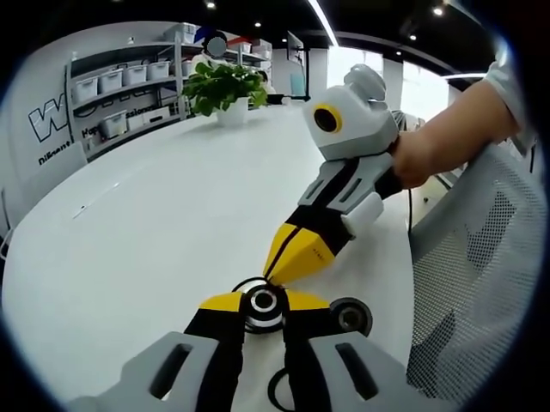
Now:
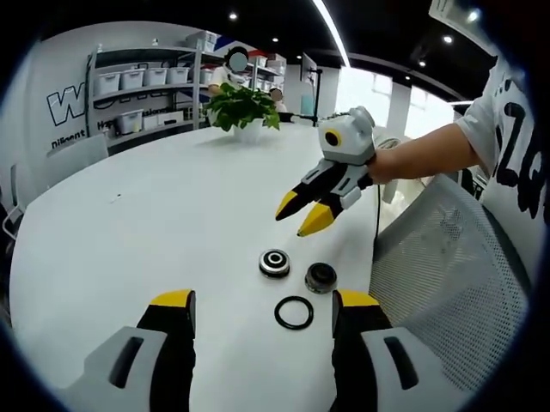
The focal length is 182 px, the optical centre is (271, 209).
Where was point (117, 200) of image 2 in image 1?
[83, 212]
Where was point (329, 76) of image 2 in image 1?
[317, 57]
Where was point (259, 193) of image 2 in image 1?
[244, 184]
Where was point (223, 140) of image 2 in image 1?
[207, 127]
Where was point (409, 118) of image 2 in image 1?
[404, 95]
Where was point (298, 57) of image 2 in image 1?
[283, 40]
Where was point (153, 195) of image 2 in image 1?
[116, 202]
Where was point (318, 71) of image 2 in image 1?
[305, 49]
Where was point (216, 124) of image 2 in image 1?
[196, 109]
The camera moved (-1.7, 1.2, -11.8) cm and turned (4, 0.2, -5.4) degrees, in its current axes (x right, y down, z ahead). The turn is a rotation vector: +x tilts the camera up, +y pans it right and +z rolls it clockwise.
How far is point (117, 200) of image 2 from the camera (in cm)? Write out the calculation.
In image 1: (83, 212)
Lens distortion: too large to triangulate
Depth ≈ 35.1 cm
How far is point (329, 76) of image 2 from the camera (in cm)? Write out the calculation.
In image 1: (317, 57)
Lens distortion: too large to triangulate
Depth ≈ 416.9 cm
